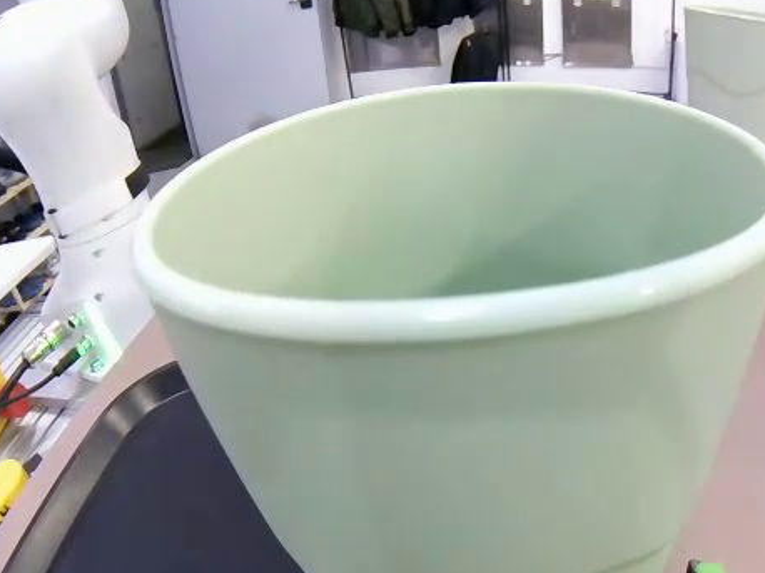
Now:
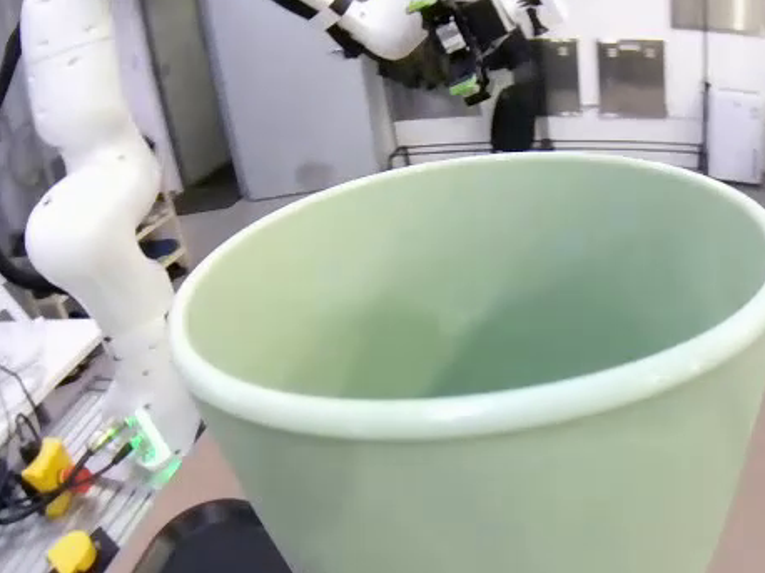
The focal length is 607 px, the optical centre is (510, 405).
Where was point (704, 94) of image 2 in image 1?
[670, 44]
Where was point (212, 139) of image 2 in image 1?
[162, 103]
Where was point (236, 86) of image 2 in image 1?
[187, 40]
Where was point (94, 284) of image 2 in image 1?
[42, 128]
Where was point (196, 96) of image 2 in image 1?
[144, 57]
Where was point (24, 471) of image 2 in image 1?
out of view
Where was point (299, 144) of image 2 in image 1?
[252, 98]
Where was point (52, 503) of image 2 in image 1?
out of view
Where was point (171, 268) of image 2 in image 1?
hidden
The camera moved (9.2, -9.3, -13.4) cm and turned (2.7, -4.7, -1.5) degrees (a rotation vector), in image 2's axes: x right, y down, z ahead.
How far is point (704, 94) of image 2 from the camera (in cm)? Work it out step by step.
Same point in image 1: (670, 44)
Lens distortion: too large to triangulate
Depth ≈ 333.1 cm
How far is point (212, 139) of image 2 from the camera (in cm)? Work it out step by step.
Same point in image 1: (162, 103)
Lens distortion: too large to triangulate
Depth ≈ 460.8 cm
